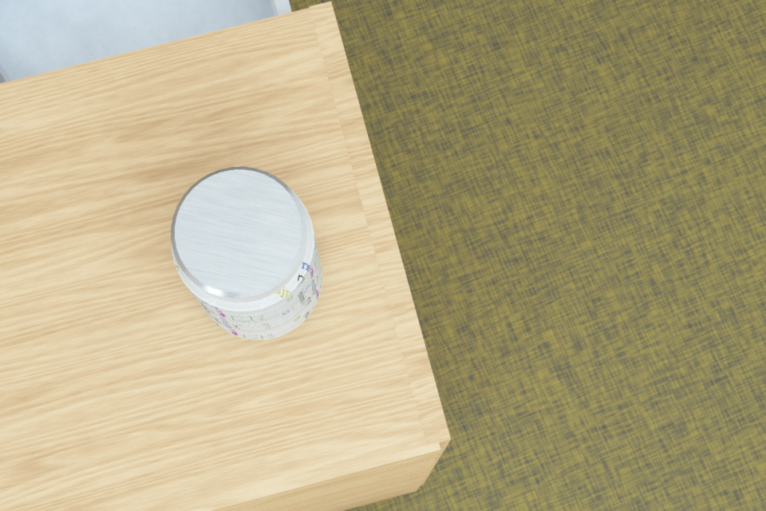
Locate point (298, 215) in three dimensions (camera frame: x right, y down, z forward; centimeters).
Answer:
(-3.7, -1.7, 55.9)

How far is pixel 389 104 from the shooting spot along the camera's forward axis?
1173 millimetres

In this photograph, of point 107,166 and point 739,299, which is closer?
point 107,166

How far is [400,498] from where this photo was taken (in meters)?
1.094

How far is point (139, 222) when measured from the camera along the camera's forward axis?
0.667 m

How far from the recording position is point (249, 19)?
851 millimetres

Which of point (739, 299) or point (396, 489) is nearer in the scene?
point (396, 489)

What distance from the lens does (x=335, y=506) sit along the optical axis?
0.970m

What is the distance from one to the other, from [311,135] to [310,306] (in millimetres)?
98

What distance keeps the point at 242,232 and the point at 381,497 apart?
0.508m

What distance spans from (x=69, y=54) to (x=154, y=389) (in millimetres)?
297

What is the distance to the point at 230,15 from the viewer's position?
852mm

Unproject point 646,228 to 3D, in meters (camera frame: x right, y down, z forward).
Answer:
(0.237, -0.024, 1.147)

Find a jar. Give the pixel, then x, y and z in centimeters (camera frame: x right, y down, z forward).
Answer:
[247, 252], at (-5.9, -0.1, 55.5)

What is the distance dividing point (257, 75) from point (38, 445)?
8.79 inches

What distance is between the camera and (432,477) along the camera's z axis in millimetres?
1098

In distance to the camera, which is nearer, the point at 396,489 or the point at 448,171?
the point at 396,489

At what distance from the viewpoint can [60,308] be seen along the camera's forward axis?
2.156 ft
